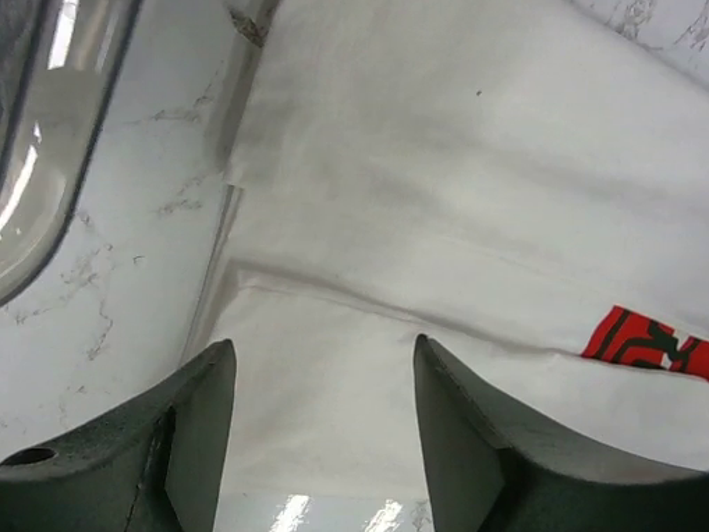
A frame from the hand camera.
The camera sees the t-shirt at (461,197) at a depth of 9.6 in.
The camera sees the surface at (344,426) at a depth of 11.4 in.
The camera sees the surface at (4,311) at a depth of 7.8 in.
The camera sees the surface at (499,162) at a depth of 9.6 in.
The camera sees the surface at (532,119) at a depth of 9.4 in.
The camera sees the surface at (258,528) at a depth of 12.0 in.
